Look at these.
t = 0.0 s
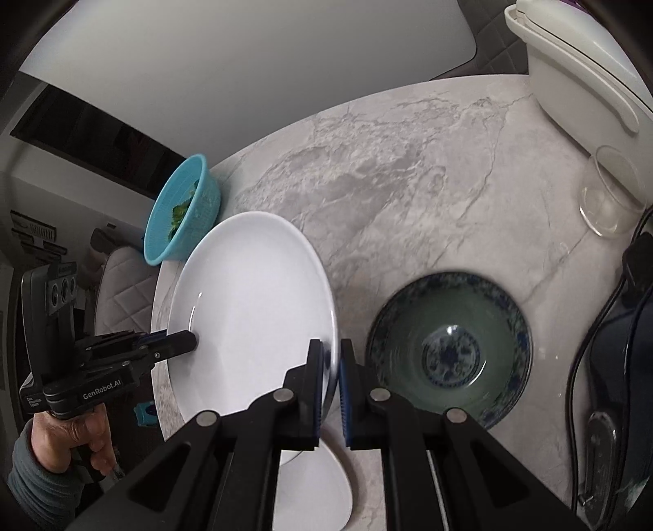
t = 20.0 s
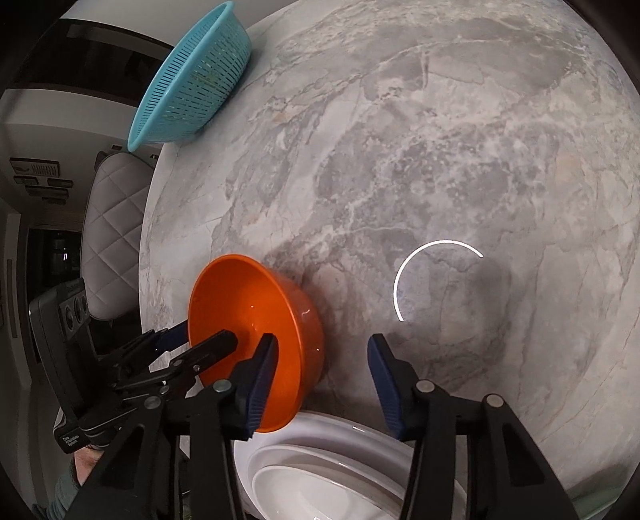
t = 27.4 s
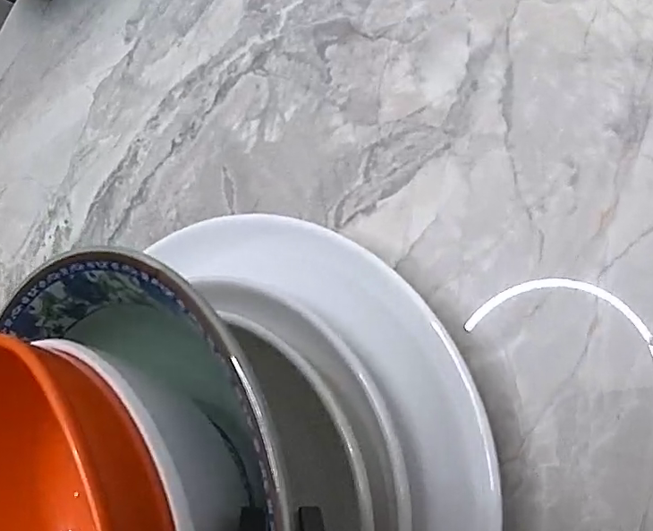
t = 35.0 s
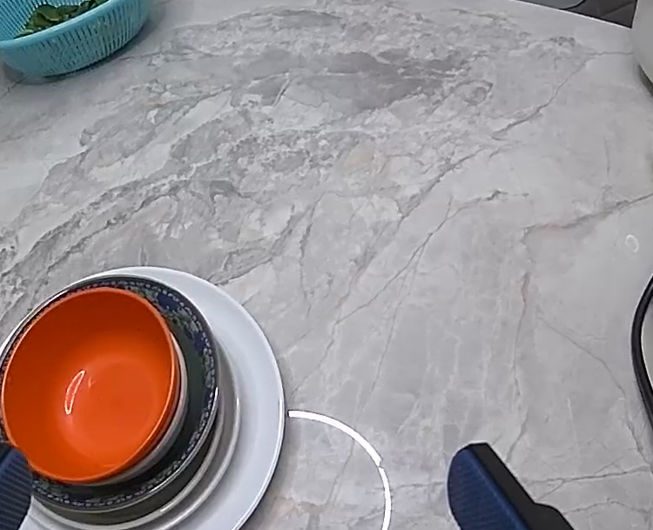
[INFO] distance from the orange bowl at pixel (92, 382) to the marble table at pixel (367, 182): 10.6 in
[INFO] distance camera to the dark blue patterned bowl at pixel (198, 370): 11.1 in
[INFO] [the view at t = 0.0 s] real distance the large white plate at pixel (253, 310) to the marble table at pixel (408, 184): 9.5 in
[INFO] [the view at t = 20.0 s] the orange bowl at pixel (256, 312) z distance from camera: 7.2 in
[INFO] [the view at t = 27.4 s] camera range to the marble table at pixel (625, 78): 6.8 in
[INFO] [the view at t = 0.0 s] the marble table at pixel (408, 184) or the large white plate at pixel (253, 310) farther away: the marble table
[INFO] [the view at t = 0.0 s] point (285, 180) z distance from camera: 15.6 in
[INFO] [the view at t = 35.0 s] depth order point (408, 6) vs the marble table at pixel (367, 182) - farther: point (408, 6)
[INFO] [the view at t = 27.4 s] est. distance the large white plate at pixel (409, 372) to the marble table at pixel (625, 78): 5.3 in
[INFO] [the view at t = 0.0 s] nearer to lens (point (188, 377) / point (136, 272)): point (188, 377)
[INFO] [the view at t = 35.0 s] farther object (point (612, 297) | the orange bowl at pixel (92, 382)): point (612, 297)
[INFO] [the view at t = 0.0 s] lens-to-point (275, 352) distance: 5.9 in
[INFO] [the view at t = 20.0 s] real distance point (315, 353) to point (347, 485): 3.3 in
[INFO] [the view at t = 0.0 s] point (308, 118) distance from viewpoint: 16.3 in
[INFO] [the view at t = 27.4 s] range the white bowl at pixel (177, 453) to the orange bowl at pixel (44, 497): 3.3 in
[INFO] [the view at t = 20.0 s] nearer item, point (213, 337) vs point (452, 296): point (452, 296)
